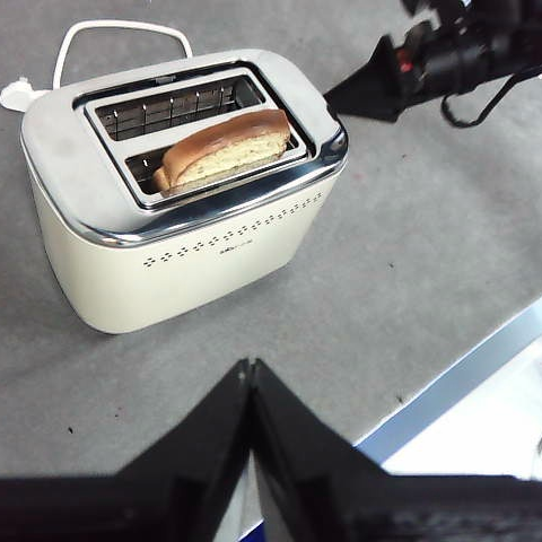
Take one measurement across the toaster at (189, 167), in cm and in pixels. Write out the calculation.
Real size ≈ 21.9 cm
Opposite edges: (163, 63), (221, 295)
Apparent size = sqrt((221 - 163)^2 + (295 - 63)^2) = 239 px
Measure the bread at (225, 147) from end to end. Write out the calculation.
Real size ≈ 10.1 cm
Opposite edges: (155, 173), (288, 126)
Apparent size = sqrt((288 - 155)^2 + (173 - 126)^2) = 141 px
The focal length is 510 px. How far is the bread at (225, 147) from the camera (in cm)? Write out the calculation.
Depth = focal length * real size / apparent size = 510 * 10.1 / 141 = 36.5 cm
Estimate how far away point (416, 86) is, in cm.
50.4
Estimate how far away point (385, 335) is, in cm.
56.0
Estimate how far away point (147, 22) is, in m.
0.728
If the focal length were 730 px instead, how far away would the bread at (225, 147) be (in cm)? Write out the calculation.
Depth = focal length * real size / apparent size = 730 * 10.1 / 141 = 52.3 cm
